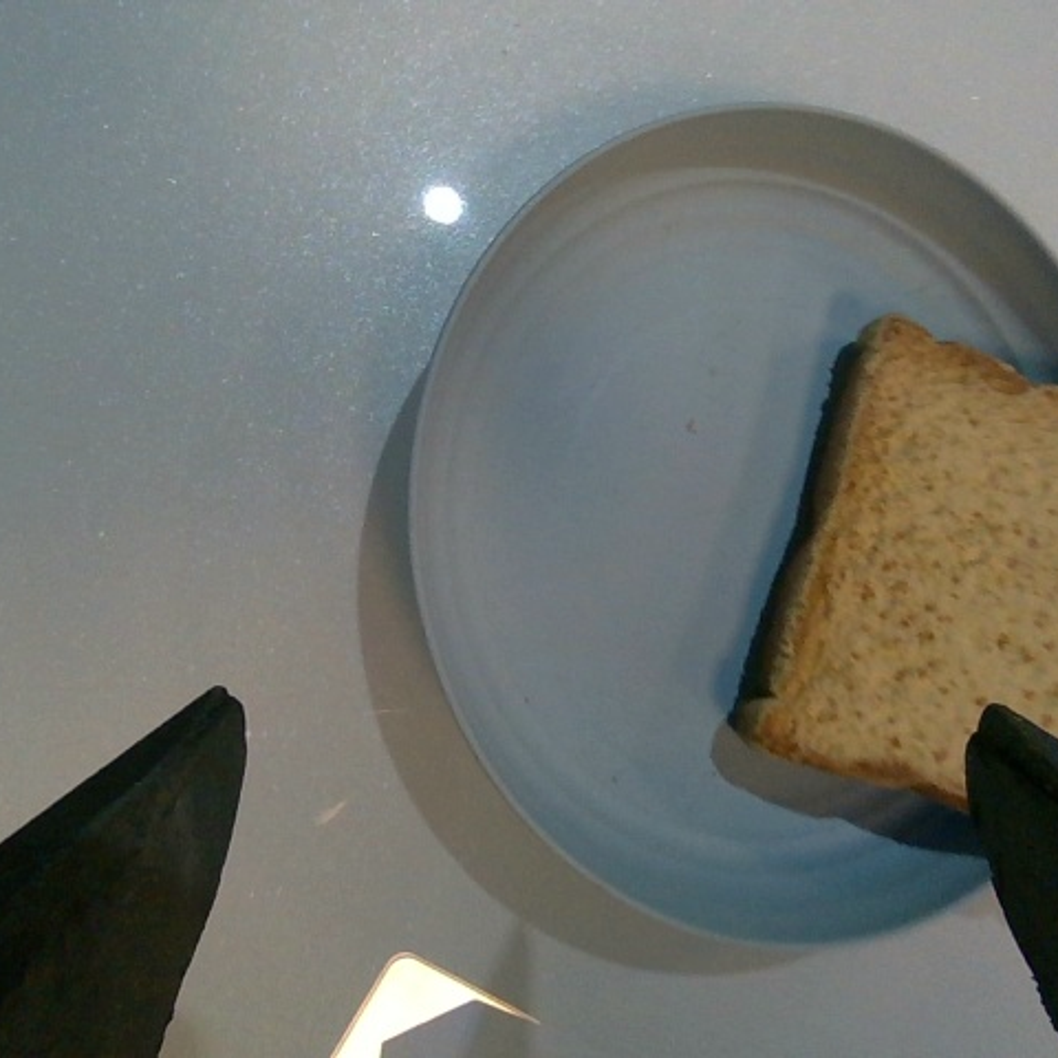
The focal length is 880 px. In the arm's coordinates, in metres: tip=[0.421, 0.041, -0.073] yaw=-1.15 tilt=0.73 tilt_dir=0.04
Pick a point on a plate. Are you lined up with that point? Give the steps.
Plate: at (642, 340)
Going straight down, the gripper lands at: (403, 697)
Error right in the image: about 0.052 m
Error up in the image: about 0.087 m
Image right, in the arm's axes = (cos(yaw), sin(yaw)) = (cos(-1.15), sin(-1.15)) = (0.408, -0.913)
Image up, in the arm's axes = (-sin(yaw), cos(yaw)) = (0.913, 0.408)
Move = error right * image right + error up * image up = 0.052 * (0.408, -0.913) + 0.087 * (0.913, 0.408) = (0.101, -0.012) m
Target = tip + move = (0.421, 0.041) + (0.101, -0.012) = (0.522, 0.029) m
Length of the move = sqrt(0.101^2 + (-0.012)^2) = 0.102 m
Lined up (within 0.02 m)? 0.102 >= 0.02, so no
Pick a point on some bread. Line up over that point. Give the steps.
Bread: at (1015, 545)
Going straight down, the gripper lands at: (403, 697)
Error right in the image: about 0.133 m
Error up in the image: about 0.038 m
Image right, in the arm's axes = (cos(yaw), sin(yaw)) = (cos(-1.15), sin(-1.15)) = (0.408, -0.913)
Image up, in the arm's axes = (-sin(yaw), cos(yaw)) = (0.913, 0.408)
Move = error right * image right + error up * image up = 0.133 * (0.408, -0.913) + 0.038 * (0.913, 0.408) = (0.089, -0.106) m
Target = tip + move = (0.421, 0.041) + (0.089, -0.106) = (0.510, -0.065) m
Length of the move = sqrt(0.089^2 + (-0.106)^2) = 0.138 m
Lined up already (within 0.02 m)? 0.138 >= 0.02, so no
